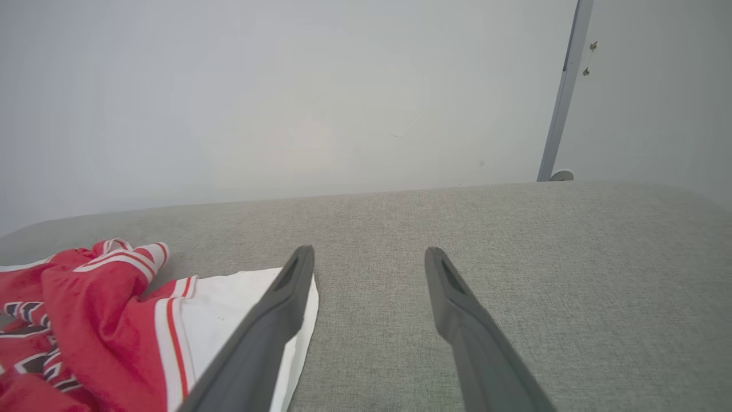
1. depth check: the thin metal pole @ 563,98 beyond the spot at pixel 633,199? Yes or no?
yes
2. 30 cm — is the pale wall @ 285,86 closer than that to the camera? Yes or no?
no
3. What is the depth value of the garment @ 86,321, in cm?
approximately 17.2 cm
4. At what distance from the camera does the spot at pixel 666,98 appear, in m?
approximately 0.461 m
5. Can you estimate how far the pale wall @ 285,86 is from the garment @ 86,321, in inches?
approximately 15.0 in
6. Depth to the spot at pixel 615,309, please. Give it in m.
approximately 0.186 m
